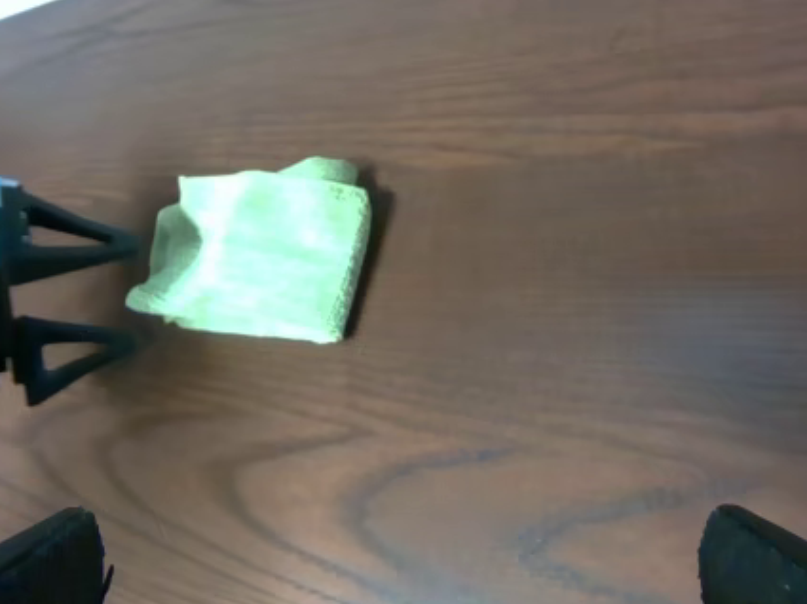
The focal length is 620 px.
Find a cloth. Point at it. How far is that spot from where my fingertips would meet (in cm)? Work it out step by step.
Where the fingertips would meet: at (390, 557), depth ≈ 9.5 cm
Cloth: at (259, 242), depth ≈ 40.7 cm
Forward = object depth - fingertip depth = 40.7 - 9.5 = 31.2 cm
Right of the fingertips ≈ -8.7 cm
Down from the fingertips ≈ -9.4 cm
Distance = √(forward² + right² + down²) = √(31.2² + (-8.7)² + (-9.4)²) = 33.7 cm
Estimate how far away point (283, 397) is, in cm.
38.8
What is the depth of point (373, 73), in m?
0.479
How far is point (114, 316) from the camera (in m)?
0.492
